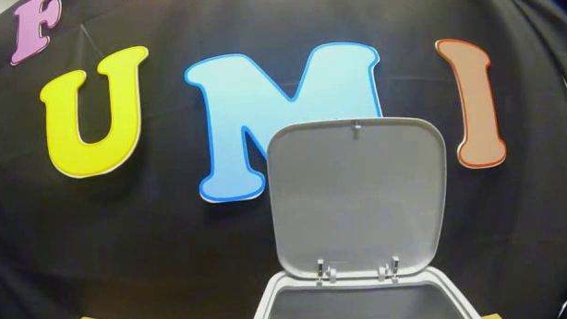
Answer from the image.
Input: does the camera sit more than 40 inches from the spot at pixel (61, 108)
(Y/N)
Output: N.
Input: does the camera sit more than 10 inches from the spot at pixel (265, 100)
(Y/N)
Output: Y.
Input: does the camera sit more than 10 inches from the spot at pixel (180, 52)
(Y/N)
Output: Y.
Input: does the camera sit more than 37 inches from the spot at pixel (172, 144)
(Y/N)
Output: N.
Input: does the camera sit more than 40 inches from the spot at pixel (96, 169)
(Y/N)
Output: N.
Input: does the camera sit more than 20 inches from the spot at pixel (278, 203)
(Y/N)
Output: N.
